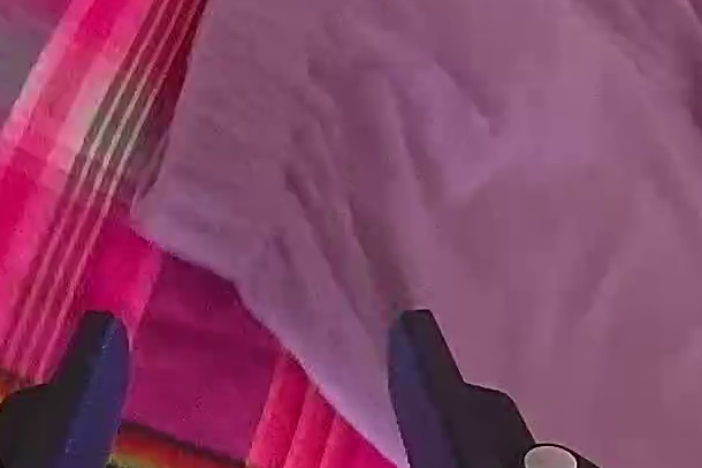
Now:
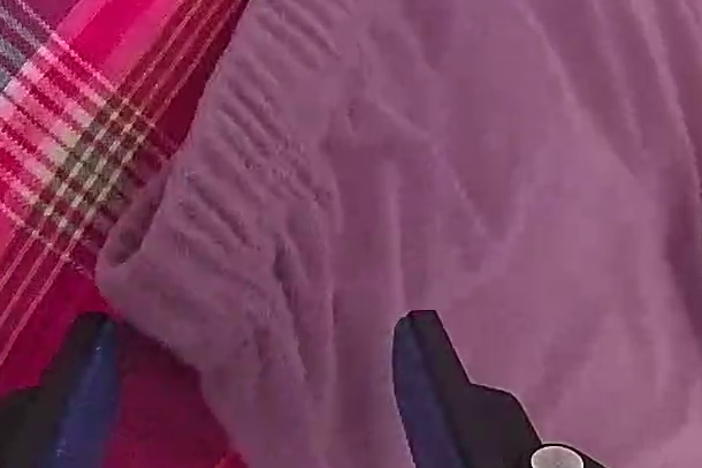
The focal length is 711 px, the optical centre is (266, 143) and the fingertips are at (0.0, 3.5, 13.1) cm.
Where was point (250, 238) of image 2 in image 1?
[257, 163]
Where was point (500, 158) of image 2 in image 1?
[491, 54]
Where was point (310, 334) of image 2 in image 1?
[331, 238]
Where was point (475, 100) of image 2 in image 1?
[455, 7]
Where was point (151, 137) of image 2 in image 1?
[162, 92]
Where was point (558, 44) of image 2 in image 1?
out of view
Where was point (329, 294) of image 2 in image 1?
[343, 197]
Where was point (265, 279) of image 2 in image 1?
[279, 195]
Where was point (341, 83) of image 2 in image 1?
[315, 16]
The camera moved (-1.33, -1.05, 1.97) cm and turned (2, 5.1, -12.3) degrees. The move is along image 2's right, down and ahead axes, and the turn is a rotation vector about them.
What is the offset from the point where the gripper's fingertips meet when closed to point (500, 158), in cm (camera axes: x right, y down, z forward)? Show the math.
Same point in image 1: (491, 54)
Lens distortion: small
Without the rotation = (491, 54) rotated by (-2, -5.1, 12.3) degrees = (434, 123)
Shift in x = 434 - 500 = -66 px
Pixels from centre = 434 - 266 = 168 px
Depth = (focal length * move right - pixels from centre * move ahead) / shift = (711 * (-1.33) - 168 * 1.97) / (-66) = (-945.63 - 330.96) / (-66) = -1276.59 / (-66) = 19.3 cm
Right of the camera ≈ 6.6 cm
Down from the camera ≈ 0.4 cm
Offset = (right, down, depth) - fingertips = (6.6, 0.4, 19.3) - (0.0, 3.5, 13.1) = (6.6, -3.1, 6.2) cm
Between the fingers? no
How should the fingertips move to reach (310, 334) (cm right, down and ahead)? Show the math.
Same point in image 1: (331, 238)
Lens distortion: small
Without the rotation = (331, 238) rotated by (-2, -5.1, 12.3) degrees = (244, 268)
Shift in x = 244 - 310 = -66 px
Pixels from centre = 244 - 266 = -22 px
Depth = (focal length * move right - pixels from centre * move ahead) / shift = (711 * (-1.33) - (-22) * 1.97) / (-66) = (-945.63 - (-43.34)) / (-66) = -902.29 / (-66) = 13.7 cm
Right of the camera = (x - centre x) * depth / focal length = (310 - 266) * 13.7 / 711 = 0.8 cm
Down from the camera = (y - centre y) * depth / focal length = (334 - 143) * 13.7 / 711 = 3.7 cm
Offset = (right, down, depth) - fingertips = (0.8, 3.7, 13.7) - (0.0, 3.5, 13.1) = (0.8, 0.2, 0.6) cm
Between the fingers? maybe
